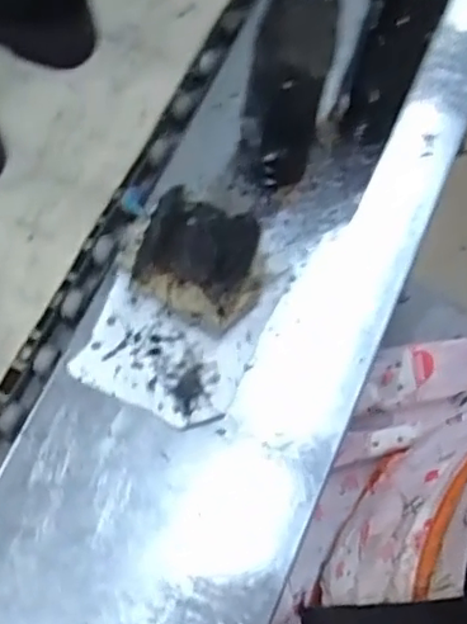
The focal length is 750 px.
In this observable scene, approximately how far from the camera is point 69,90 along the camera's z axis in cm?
73.6

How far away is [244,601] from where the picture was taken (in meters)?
0.539

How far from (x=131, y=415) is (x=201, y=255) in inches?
5.27

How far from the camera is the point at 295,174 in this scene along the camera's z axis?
0.675 metres

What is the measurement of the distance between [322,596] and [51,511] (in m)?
0.214

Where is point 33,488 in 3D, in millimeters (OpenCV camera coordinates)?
(-150, 132, 547)

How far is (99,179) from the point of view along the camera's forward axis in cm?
71.1

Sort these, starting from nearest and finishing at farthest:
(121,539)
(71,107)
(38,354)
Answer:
1. (121,539)
2. (38,354)
3. (71,107)

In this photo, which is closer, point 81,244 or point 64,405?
point 64,405

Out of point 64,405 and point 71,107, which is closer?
point 64,405

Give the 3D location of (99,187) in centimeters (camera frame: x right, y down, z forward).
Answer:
(-12.4, -11.4, 70.8)

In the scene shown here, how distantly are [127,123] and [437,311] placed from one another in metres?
0.336

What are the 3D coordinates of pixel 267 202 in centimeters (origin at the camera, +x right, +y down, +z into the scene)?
(2.8, -9.4, 67.2)

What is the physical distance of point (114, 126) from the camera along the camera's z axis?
734 mm

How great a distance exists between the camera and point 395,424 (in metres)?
0.613

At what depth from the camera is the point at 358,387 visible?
62.2 centimetres

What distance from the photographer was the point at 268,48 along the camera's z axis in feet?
1.918

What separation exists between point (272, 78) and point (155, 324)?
206 millimetres

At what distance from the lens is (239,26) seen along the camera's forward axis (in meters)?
0.795

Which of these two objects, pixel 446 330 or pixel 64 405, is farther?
pixel 446 330

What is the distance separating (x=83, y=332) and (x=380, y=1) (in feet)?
1.104

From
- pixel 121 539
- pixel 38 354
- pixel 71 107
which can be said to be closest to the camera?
pixel 121 539

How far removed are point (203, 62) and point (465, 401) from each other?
414 millimetres
